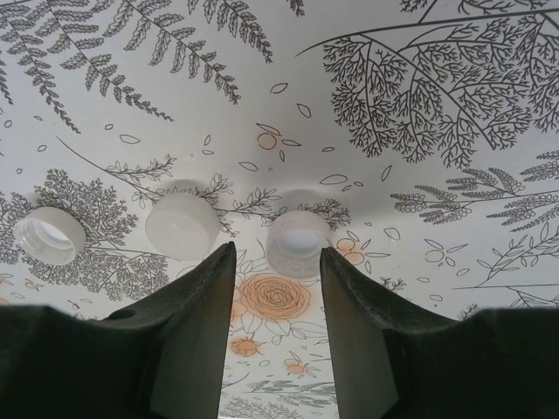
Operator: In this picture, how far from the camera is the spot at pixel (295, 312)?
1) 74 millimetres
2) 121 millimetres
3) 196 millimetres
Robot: 3
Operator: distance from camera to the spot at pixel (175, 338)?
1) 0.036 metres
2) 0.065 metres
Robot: 2
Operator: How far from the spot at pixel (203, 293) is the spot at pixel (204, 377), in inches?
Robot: 0.9 inches
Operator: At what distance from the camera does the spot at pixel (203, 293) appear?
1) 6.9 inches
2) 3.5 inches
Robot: 2
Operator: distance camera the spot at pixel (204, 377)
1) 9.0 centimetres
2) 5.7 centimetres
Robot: 1
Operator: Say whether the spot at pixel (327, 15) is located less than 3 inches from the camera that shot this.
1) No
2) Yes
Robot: 1
